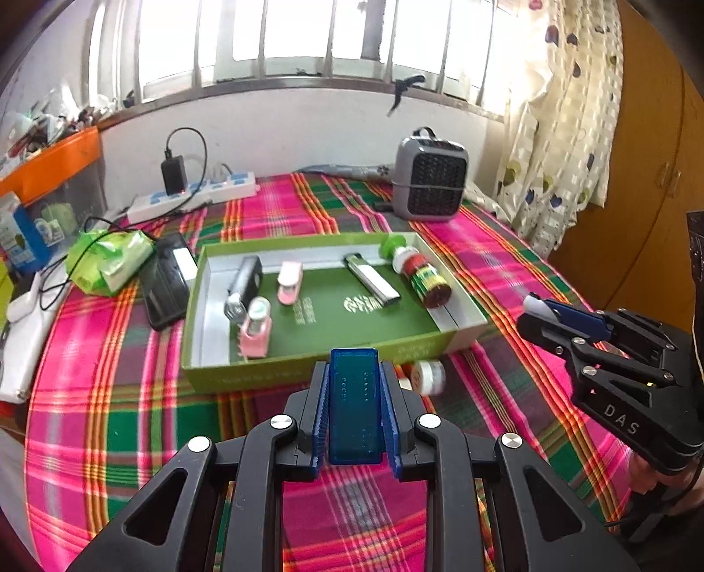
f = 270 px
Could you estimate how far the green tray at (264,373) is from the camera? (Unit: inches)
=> ~6.6 inches.
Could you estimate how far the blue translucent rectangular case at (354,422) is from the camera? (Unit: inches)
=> ~3.9 inches.
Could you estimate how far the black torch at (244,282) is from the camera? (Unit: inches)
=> ~8.5 inches.
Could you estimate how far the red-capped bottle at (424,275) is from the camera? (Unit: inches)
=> ~10.0 inches.
